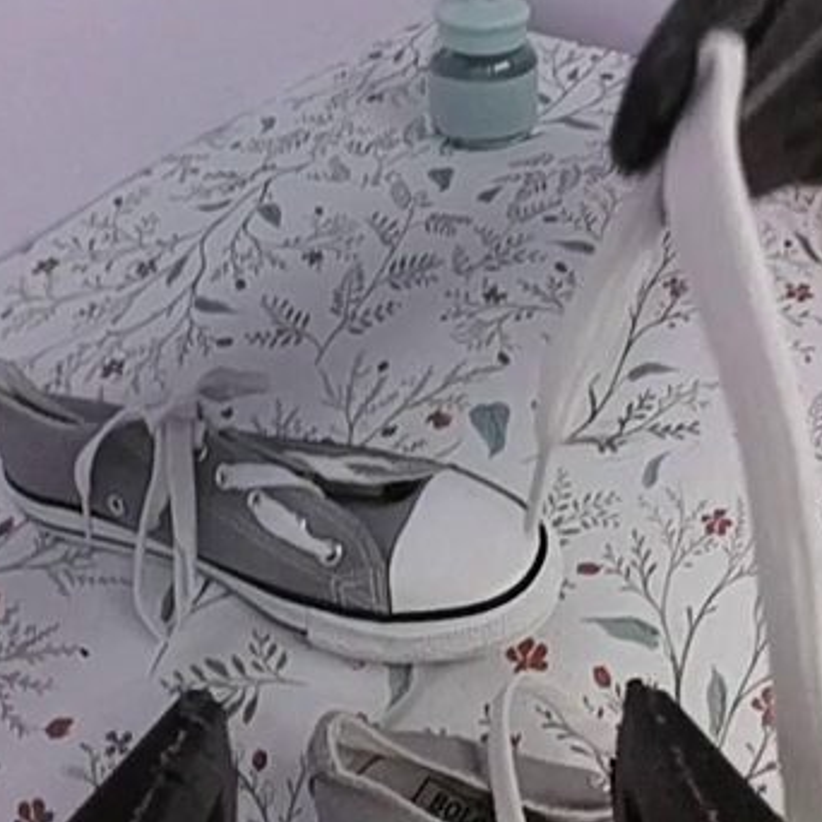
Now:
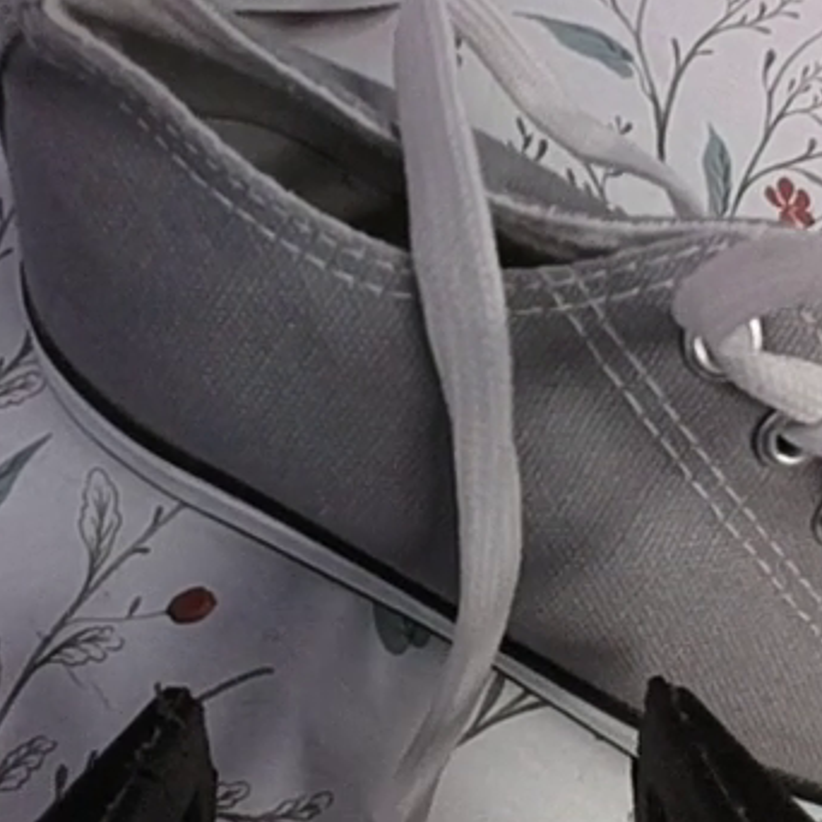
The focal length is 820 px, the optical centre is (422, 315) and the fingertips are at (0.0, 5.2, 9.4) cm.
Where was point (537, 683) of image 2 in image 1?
out of view
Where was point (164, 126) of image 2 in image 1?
[390, 803]
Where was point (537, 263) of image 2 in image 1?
out of view
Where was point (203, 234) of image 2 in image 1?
out of view
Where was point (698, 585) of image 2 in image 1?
out of view
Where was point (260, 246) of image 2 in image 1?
out of view
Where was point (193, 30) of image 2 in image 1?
[394, 753]
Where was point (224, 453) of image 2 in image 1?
out of view
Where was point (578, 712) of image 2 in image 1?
out of view
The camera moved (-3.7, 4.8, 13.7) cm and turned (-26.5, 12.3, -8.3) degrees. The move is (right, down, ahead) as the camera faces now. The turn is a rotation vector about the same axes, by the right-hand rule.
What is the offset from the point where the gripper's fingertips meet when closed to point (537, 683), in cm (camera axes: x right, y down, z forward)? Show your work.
Same point in image 1: out of view, so can't triangulate
Estimated depth ≈ 12.1 cm
Right of the camera ≈ 1.8 cm
Down from the camera ≈ 5.9 cm
From the fingertips = (right, down, depth) - fingertips = (1.8, 5.9, 12.1) - (0.0, 5.2, 9.4) = (1.8, 0.7, 2.7) cm
Would closing now pinch that exact spot? no
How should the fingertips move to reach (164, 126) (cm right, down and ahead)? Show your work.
Same point in image 1: (390, 803)
Lens distortion: too large to triangulate
Estimated depth ≈ 8.5 cm
Right of the camera ≈ -2.8 cm
Down from the camera ≈ -2.1 cm
From the fingertips = (right, down, depth) - fingertips = (-2.8, -2.1, 8.5) - (0.0, 5.2, 9.4) = (-2.8, -7.3, -0.9) cm
Would closing now pinch that exact spot? no
